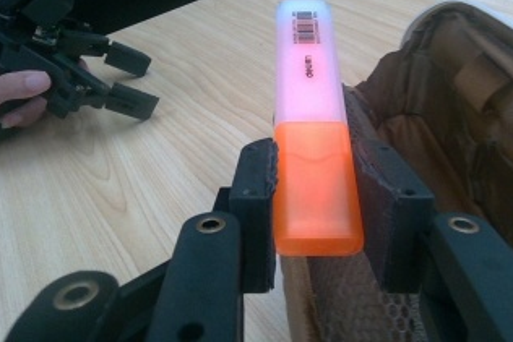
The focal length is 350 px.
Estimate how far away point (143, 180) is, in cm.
26.5
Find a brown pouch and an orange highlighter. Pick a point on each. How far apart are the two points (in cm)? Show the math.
Brown pouch: pixel (508, 135), depth ≈ 15.7 cm
Orange highlighter: pixel (317, 219), depth ≈ 8.6 cm
Offset across the image ≈ 9.5 cm
Depth offset = 15.7 − 8.6 = 7.1 cm
Straight-line distance = √(offset across the image² + depth offset²) = √(9.5² + 7.1²) = 11.9 cm
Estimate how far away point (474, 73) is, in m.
0.170
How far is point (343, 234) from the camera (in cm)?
8.4
